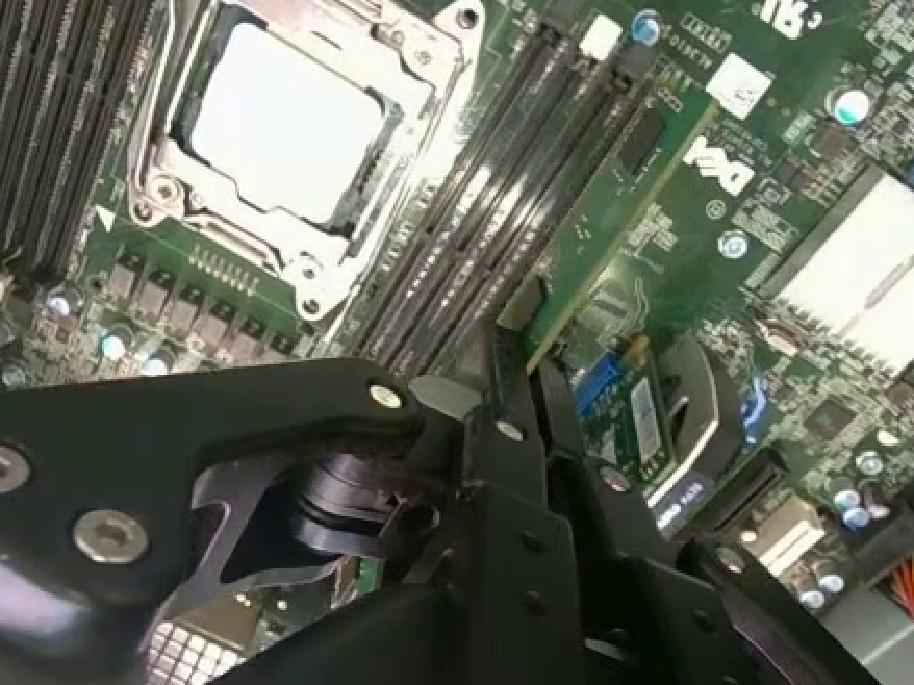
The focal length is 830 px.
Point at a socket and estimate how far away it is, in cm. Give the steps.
Pixel: (290, 121)
Opposite edges: (149, 72), (425, 172)
Apparent size = sqrt((425 - 149)^2 + (172 - 72)^2) = 294 px
True size ≈ 7.8 cm
Distance from the camera = focal length * true size / apparent size = 830 * 7.8 / 294 = 22.0 cm
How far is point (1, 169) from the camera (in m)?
0.238
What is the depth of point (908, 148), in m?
0.210
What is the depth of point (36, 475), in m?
0.076
